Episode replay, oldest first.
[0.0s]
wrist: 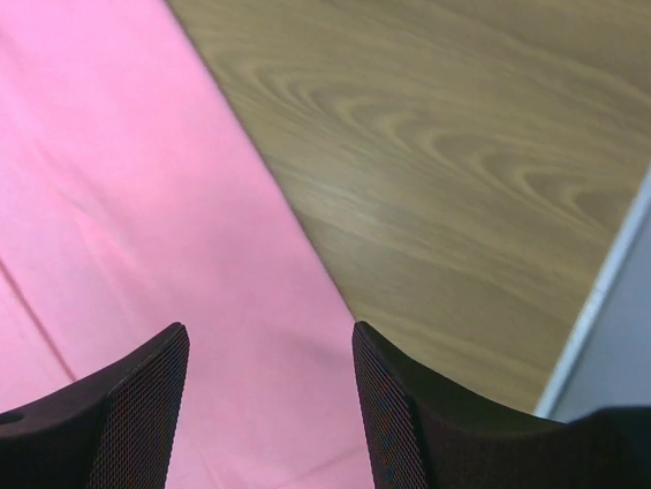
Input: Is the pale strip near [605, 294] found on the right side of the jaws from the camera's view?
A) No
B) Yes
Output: B)
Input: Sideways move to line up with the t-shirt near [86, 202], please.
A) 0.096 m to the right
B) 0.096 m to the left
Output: B)
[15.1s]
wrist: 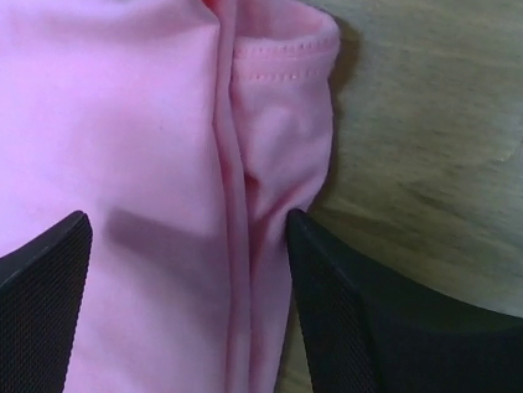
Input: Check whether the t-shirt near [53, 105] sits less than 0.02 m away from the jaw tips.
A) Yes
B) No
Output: B)
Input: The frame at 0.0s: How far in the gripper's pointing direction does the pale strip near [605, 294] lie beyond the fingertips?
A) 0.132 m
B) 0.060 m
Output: B)
